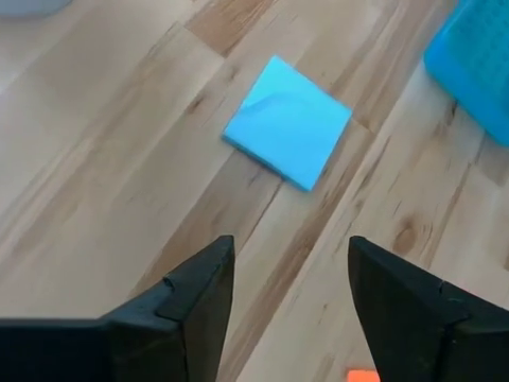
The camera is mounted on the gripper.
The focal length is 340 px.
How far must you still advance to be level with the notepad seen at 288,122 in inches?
6.5 in

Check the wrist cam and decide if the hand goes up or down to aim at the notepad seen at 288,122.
up

